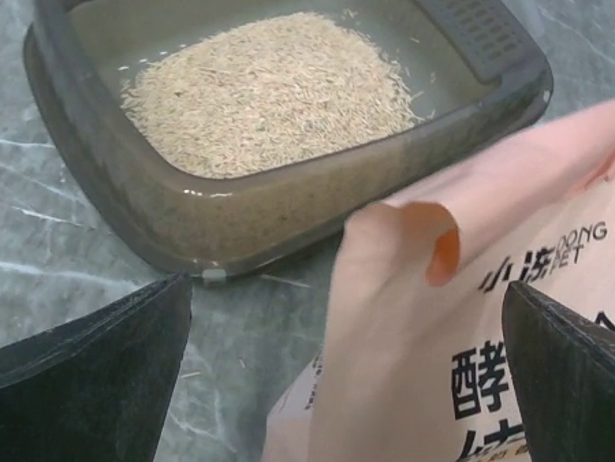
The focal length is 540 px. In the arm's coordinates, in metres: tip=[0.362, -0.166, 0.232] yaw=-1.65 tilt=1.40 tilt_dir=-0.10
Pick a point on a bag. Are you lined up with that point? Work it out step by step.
Bag: at (398, 451)
Where the gripper would land, going straight down: (345, 292)
Error right in the image ≈ 0.020 m
Error up in the image ≈ -0.038 m
Image right, in the arm's axes = (cos(yaw), sin(yaw)) = (cos(-1.65), sin(-1.65)) = (-0.079, -0.997)
Image up, in the arm's axes = (-sin(yaw), cos(yaw)) = (0.997, -0.079)
Move = error right × image right + error up × image up = 0.020 × (-0.079, -0.997) + (-0.038) × (0.997, -0.079) = (-0.039, -0.017) m
New position = tip + move = (0.362, -0.166) + (-0.039, -0.017) = (0.323, -0.183) m
Length of the move = √((-0.039)² + (-0.017)²) = 0.043 m
Lined up (within 0.02 m)? 0.043 ≥ 0.02, so no
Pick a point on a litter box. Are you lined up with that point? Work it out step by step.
Litter box: at (118, 6)
Where the gripper would land, going straight down: (345, 292)
Error right in the image ≈ -0.171 m
Error up in the image ≈ 0.283 m
Image right, in the arm's axes = (cos(yaw), sin(yaw)) = (cos(-1.65), sin(-1.65)) = (-0.079, -0.997)
Image up, in the arm's axes = (-sin(yaw), cos(yaw)) = (0.997, -0.079)
Move = error right × image right + error up × image up = -0.171 × (-0.079, -0.997) + 0.283 × (0.997, -0.079) = (0.296, 0.148) m
New position = tip + move = (0.362, -0.166) + (0.296, 0.148) = (0.658, -0.018) m
Length of the move = √(0.296² + 0.148²) = 0.331 m
Lined up (within 0.02 m)? 0.331 ≥ 0.02, so no
